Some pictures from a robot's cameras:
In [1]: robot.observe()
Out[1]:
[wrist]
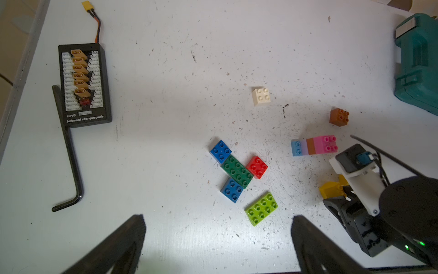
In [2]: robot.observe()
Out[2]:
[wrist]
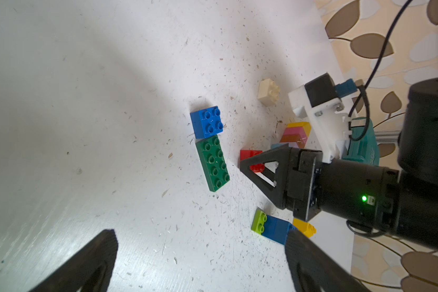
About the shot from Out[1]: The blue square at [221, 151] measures 32 mm across.
